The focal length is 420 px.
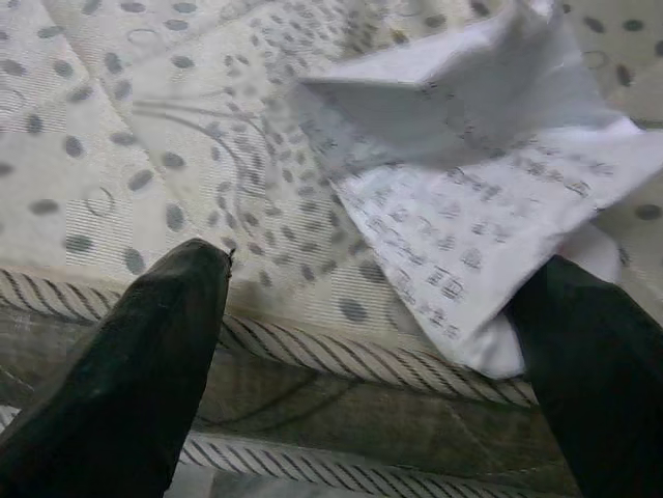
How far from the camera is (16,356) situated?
10.2 centimetres

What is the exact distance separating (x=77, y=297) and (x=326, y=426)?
7.0 cm

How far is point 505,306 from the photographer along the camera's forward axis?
0.094 m

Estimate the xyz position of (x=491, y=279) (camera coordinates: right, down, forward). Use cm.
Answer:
(3.3, 0.7, 8.8)

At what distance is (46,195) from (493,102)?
0.397 feet

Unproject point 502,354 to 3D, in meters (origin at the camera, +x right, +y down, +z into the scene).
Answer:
(0.036, 0.023, 0.089)

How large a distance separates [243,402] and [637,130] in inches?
4.68

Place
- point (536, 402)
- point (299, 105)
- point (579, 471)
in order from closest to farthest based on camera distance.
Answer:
point (579, 471), point (536, 402), point (299, 105)

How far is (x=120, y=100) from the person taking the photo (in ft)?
0.416

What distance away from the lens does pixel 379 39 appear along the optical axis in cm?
14.0

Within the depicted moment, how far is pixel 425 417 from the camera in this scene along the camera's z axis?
9.9cm

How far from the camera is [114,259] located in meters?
0.108

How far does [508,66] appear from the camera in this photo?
0.099 metres

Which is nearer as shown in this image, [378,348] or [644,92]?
[378,348]

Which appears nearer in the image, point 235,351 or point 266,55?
point 235,351

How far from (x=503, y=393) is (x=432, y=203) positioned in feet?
0.158

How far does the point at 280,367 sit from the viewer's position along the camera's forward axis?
102 mm

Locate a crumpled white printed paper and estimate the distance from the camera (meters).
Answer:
(465, 209), 0.104 meters
